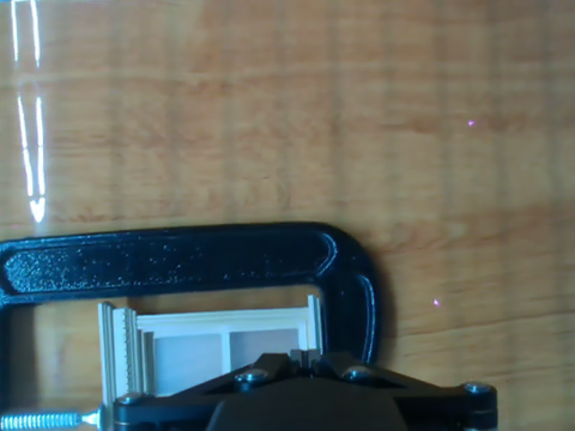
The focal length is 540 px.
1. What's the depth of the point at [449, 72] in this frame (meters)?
0.399 meters
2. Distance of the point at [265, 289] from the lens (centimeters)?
39.2 centimeters
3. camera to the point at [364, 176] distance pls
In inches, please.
15.6 inches
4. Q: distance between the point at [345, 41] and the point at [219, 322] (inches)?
8.9 inches
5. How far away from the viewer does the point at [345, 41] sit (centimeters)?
40.2 centimeters
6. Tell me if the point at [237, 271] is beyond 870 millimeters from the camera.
No
